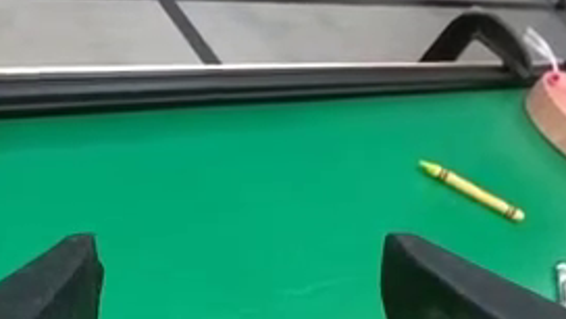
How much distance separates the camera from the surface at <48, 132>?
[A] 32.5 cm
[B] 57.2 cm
[A]
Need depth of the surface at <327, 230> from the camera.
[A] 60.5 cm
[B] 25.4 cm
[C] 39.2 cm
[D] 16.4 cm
[C]
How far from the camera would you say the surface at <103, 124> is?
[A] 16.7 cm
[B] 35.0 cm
[B]
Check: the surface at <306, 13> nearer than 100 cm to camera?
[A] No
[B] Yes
[A]
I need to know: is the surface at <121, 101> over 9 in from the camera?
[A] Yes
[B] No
[A]
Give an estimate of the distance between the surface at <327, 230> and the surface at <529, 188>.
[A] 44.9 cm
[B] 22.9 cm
[B]
